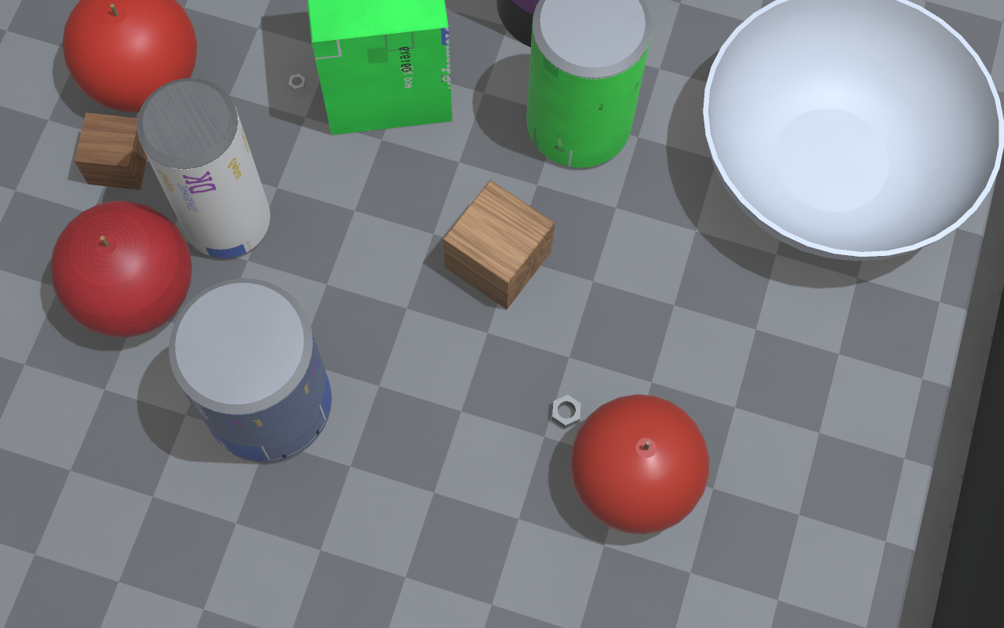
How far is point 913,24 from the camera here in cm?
88.7

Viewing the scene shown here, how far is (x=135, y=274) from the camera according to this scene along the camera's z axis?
80.6 centimetres

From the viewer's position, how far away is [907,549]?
828 millimetres

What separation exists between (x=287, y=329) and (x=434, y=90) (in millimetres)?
200

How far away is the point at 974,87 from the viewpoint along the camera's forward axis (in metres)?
0.874

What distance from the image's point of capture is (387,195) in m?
0.898

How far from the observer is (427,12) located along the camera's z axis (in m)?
0.811

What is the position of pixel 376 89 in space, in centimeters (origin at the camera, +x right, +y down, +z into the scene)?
(-7.4, -13.3, 86.4)

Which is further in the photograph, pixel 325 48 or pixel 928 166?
pixel 928 166

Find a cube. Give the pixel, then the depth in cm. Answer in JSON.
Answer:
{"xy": [110, 151], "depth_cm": 87.0}

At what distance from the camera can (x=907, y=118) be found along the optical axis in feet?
2.982

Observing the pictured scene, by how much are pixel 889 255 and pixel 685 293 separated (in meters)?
0.123

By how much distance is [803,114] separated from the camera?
916 mm

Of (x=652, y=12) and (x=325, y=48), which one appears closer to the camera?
(x=325, y=48)

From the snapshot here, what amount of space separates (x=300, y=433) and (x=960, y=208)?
403 millimetres

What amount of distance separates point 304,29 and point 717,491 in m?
0.392

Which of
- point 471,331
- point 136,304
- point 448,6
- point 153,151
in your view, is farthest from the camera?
point 448,6

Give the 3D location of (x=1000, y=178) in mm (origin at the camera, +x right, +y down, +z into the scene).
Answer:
(571, -155, 1670)
